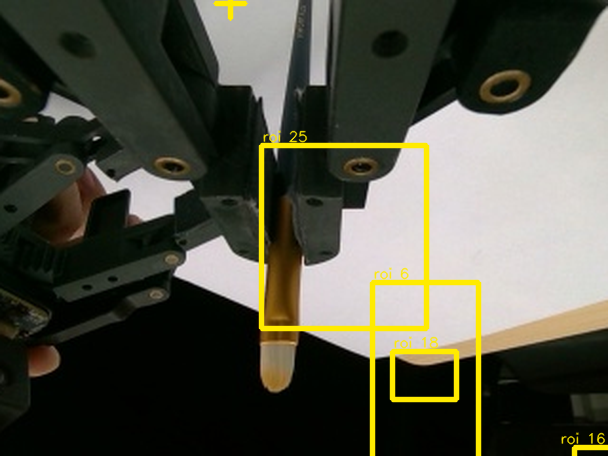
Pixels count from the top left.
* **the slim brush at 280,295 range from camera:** 4 inches
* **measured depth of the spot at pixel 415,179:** 12 inches
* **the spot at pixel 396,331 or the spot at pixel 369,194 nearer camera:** The spot at pixel 369,194
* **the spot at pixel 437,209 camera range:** 13 inches
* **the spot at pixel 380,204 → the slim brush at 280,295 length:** 10 inches
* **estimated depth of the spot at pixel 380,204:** 13 inches
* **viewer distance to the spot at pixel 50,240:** 7 inches
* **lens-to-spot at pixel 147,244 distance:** 6 inches
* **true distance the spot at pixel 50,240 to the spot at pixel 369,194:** 9 inches
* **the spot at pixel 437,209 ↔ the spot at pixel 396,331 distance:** 10 inches
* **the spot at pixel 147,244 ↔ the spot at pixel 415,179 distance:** 8 inches
